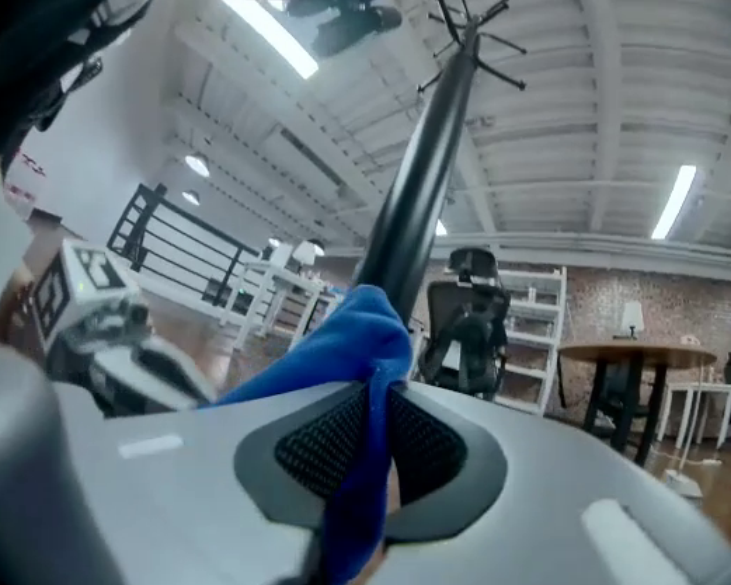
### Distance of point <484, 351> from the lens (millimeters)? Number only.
1068

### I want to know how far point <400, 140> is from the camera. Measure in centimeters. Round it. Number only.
239

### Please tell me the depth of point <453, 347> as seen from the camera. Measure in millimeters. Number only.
1094

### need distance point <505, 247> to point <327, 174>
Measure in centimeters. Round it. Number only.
332

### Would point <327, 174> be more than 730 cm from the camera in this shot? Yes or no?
no

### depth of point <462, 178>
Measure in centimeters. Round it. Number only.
261

